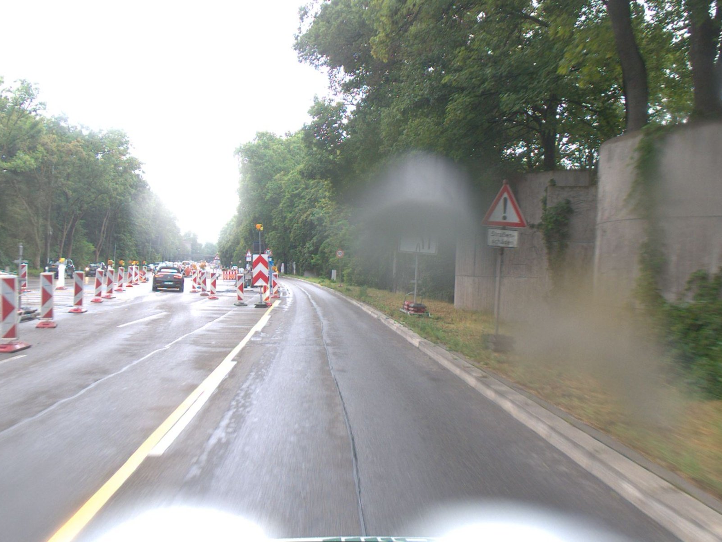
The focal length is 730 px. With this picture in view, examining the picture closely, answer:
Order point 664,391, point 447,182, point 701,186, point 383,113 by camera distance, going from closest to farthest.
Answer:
1. point 664,391
2. point 701,186
3. point 447,182
4. point 383,113

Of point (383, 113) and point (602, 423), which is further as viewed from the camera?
point (383, 113)

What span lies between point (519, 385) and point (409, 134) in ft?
60.2

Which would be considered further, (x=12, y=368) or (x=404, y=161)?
(x=404, y=161)

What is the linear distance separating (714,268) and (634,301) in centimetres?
147

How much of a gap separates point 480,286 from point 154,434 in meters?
20.7

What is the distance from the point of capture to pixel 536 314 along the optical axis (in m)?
21.7

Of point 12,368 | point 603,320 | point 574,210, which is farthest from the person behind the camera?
point 574,210

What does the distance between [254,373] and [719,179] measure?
7.97 m

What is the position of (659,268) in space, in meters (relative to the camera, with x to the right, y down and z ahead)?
(5.02, -0.04, 12.38)

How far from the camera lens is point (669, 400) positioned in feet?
25.9

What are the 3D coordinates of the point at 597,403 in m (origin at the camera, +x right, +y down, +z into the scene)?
(2.48, 1.32, 7.71)

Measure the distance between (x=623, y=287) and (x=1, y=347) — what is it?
430 inches

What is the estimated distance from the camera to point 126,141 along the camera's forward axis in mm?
76364

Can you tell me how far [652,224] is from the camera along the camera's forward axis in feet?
41.2

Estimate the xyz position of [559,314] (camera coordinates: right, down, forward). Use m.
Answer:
(5.56, 1.16, 20.63)

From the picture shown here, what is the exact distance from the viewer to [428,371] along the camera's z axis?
36.9 feet

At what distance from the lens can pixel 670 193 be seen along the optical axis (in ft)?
40.9

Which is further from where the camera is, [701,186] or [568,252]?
[568,252]

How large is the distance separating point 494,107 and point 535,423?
18.7 metres

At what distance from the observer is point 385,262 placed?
59.8 m

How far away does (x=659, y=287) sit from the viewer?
40.8ft

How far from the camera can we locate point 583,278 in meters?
20.3
